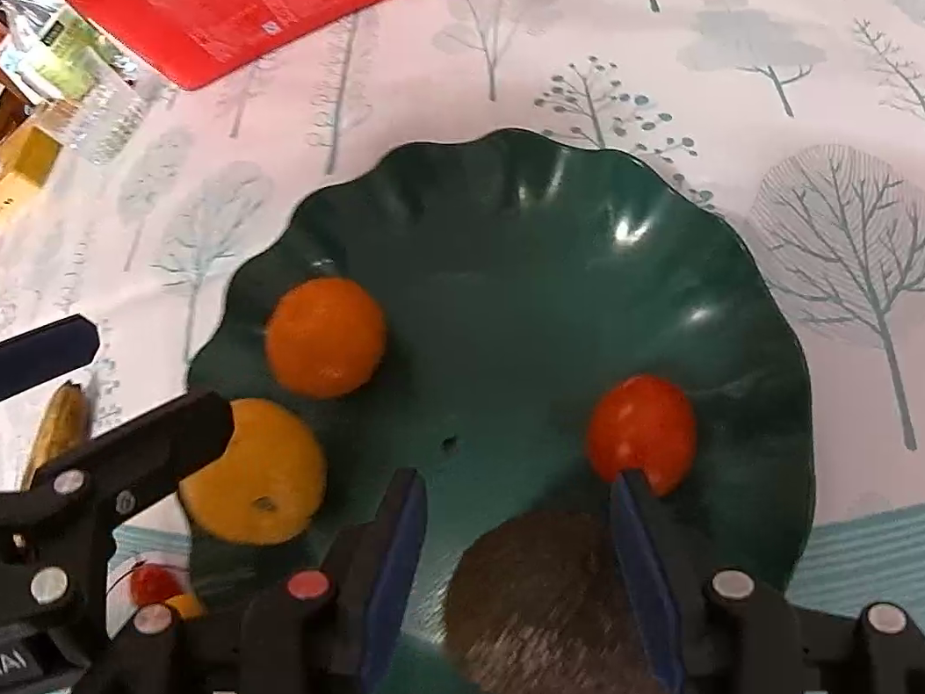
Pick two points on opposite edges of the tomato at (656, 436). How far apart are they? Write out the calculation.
Actual size ≈ 3.2 cm
Opposite edges: (591, 417), (694, 447)
Size in pixels = sqrt((694 - 591)^2 + (447 - 417)^2) = 107 px
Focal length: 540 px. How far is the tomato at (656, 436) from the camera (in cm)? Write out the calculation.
Depth = focal length * actual size / size in pixels = 540 * 3.2 / 107 = 16.1 cm
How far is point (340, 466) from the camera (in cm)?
19.5
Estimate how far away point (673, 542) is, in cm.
9.3
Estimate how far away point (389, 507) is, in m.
0.10
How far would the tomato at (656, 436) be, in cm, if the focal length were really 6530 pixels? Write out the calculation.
Depth = focal length * actual size / size in pixels = 6530 * 3.2 / 107 = 195.3 cm
